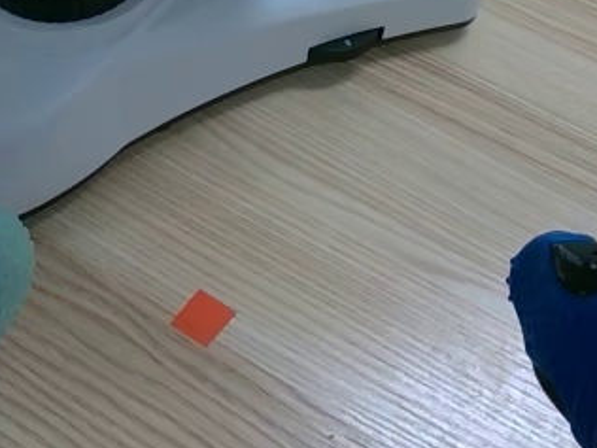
- For this image, is the camera closer to the point at (558, 322) or not, when compared with the point at (112, 267)? Return a boolean.
- true
- Using depth, how far is the point at (278, 333) from the point at (38, 305)? (in millimeters) Reply in plain English.
- approx 98 millimeters
- The point at (195, 388) from the point at (301, 212), distance? (in millimeters) Reply in plain English.
- Close to 93 millimeters.
- what depth is the point at (195, 388) at
(in millimeters) Reply in plain English.
- Looks like 289 millimeters.
- I need to know if the point at (38, 305) is closer than 600 millimeters to the camera. Return a boolean.
- true
- Camera distance of the point at (301, 212)? (in millimeters) Reply in plain English.
- Roughly 335 millimeters.
